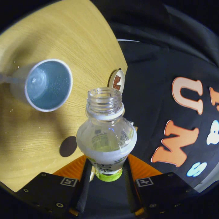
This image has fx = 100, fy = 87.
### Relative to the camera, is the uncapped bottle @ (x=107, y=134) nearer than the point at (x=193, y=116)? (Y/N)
Y.

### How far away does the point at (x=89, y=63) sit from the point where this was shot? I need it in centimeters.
32.7 cm.

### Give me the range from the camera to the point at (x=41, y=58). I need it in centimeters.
16.0 cm.

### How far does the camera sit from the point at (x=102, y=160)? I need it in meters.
0.083 m.

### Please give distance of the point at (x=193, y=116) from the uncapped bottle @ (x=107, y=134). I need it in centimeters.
73.4 cm.

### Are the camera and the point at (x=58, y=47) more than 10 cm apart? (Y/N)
Y.

